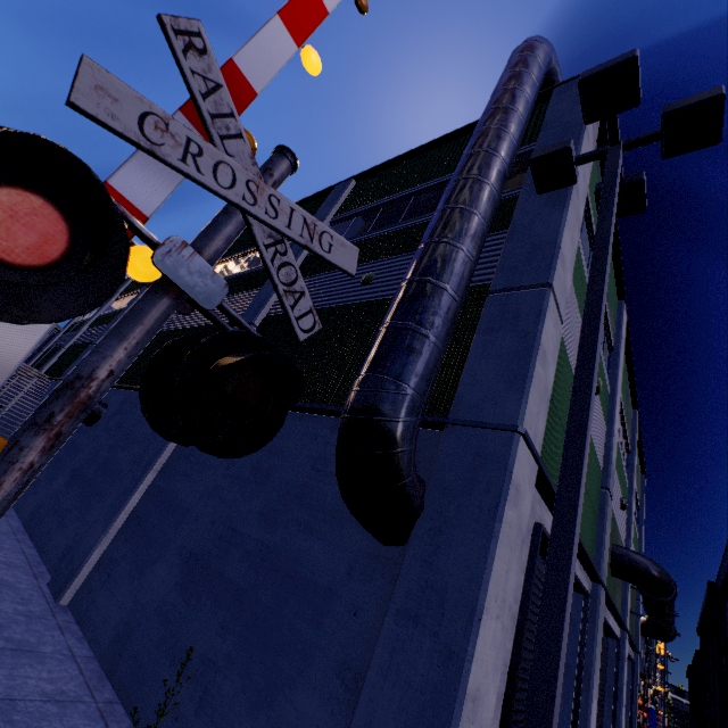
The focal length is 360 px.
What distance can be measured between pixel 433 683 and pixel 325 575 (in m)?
1.85

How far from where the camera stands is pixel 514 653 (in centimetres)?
472

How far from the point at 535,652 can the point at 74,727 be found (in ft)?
18.4

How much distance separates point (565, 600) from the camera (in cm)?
271

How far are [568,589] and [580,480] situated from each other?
867 millimetres

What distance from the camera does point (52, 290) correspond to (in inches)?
59.9

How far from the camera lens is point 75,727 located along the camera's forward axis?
4.44 metres

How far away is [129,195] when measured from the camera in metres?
1.93

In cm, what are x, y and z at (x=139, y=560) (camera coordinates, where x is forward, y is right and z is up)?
(704, -435, -380)

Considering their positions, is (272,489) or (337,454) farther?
(272,489)

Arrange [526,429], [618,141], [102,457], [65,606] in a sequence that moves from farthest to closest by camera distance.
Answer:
[102,457] → [65,606] → [618,141] → [526,429]

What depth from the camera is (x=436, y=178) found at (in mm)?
10508

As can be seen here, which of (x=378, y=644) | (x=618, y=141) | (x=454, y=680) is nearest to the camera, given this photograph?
(x=454, y=680)

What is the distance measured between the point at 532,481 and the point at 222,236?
4586 millimetres

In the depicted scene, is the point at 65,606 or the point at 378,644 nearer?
the point at 378,644

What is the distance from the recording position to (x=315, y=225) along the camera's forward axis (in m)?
2.75

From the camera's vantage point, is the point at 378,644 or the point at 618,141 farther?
the point at 618,141

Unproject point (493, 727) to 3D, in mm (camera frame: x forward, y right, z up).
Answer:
(4242, 1505, -4236)

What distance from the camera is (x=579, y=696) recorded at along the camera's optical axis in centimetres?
763

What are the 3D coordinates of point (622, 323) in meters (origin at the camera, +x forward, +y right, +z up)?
(13.28, 9.44, 1.47)

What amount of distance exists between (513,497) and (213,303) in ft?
12.5

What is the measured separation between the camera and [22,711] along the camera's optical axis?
4.30 metres

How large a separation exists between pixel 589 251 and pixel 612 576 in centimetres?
1074
